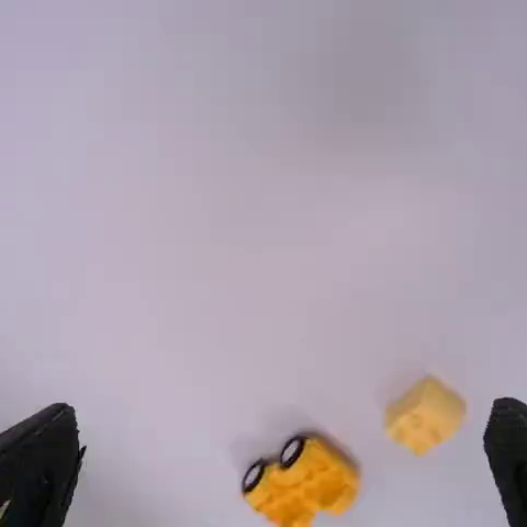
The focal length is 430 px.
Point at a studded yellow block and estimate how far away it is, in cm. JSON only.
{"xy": [425, 417], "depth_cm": 28.5}
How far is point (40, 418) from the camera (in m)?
0.083
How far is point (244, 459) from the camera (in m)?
0.357
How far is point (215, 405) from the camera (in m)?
0.339
